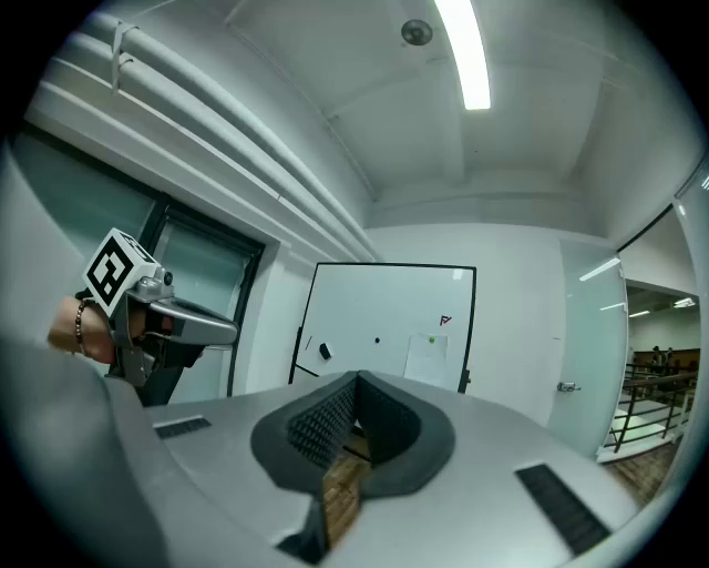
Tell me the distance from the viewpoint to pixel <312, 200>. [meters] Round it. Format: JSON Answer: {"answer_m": 1.16}
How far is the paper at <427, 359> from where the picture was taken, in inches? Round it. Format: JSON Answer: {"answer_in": 34}
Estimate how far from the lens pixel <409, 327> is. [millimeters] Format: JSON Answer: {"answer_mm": 955}
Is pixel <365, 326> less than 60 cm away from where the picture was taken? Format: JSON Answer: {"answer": false}
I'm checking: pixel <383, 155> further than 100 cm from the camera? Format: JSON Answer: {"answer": true}
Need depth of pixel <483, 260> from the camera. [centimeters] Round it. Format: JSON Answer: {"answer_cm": 144}
